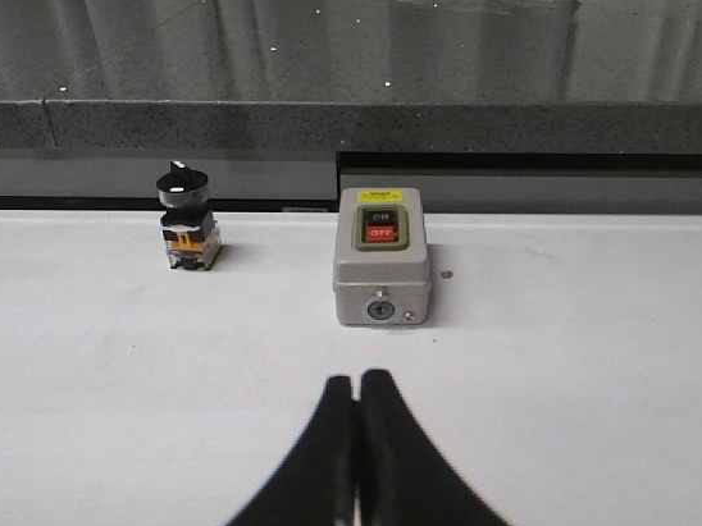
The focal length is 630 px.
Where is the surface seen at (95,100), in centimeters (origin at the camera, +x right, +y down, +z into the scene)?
(-19.1, -12.2, 47.5)

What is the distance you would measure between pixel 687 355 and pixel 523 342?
9.1 cm

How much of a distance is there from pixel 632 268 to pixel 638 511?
0.664 feet

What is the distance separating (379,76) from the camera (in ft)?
1.689

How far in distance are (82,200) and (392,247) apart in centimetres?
30.3

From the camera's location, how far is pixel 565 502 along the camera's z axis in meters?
0.284

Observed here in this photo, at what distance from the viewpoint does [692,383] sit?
1.126 ft

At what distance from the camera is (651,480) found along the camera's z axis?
291 mm

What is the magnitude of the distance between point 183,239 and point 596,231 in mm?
306

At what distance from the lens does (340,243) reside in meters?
0.386

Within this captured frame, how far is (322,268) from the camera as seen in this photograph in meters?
0.450

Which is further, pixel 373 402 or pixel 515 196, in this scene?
pixel 515 196

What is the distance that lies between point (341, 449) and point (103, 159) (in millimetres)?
485

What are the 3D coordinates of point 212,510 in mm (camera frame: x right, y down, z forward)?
(-62, 111, 288)

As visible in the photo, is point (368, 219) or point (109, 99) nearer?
point (368, 219)

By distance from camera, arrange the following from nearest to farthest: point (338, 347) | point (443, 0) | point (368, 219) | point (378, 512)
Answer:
point (378, 512), point (338, 347), point (368, 219), point (443, 0)

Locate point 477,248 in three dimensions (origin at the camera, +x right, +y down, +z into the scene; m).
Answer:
(0.093, -0.010, 0.464)

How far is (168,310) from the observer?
414 mm

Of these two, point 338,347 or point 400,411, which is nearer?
point 400,411

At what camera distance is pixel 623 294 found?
0.413m

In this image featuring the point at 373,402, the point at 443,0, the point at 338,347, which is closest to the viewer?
the point at 373,402

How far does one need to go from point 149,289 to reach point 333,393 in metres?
0.357

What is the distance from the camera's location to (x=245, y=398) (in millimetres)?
345
